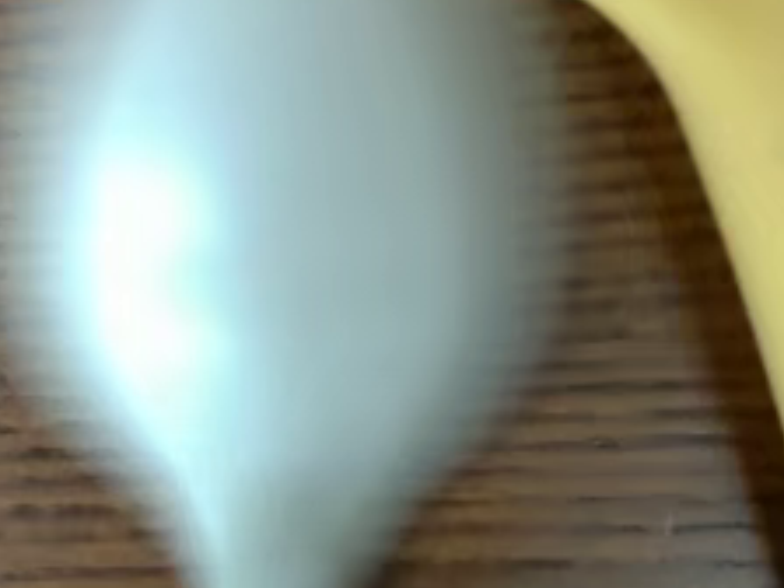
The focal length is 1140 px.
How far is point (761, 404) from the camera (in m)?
0.091
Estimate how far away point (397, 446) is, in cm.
9.2
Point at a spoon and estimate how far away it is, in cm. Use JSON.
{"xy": [274, 138], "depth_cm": 8.7}
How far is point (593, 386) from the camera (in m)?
0.091
